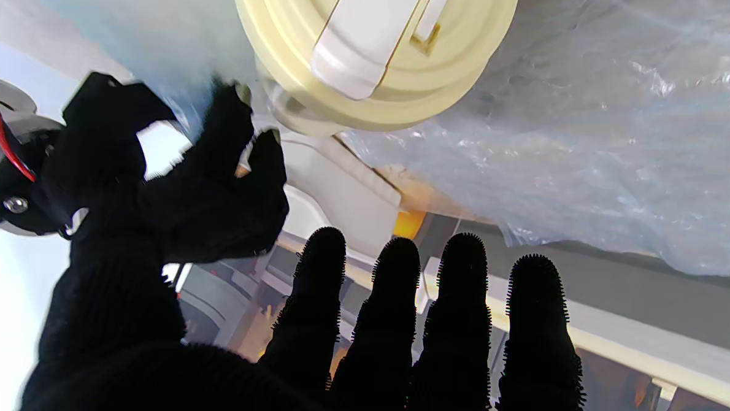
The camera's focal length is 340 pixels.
From the lens, the spot at pixel (681, 0) is about 12.1 centimetres away.
From the lens, the spot at pixel (558, 211) is about 37.6 centimetres away.
From the lens, the spot at pixel (705, 36) is about 13.0 centimetres away.
From the lens, the spot at pixel (5, 323) is about 73.1 centimetres away.
From the lens, the spot at pixel (712, 129) is about 17.4 centimetres away.
From the lens, the spot at pixel (408, 198) is about 59.6 centimetres away.
From the lens, the spot at pixel (234, 307) is about 91.7 centimetres away.
The direct distance between the spot at pixel (408, 198) and the spot at pixel (558, 211) works out to 26.1 centimetres.
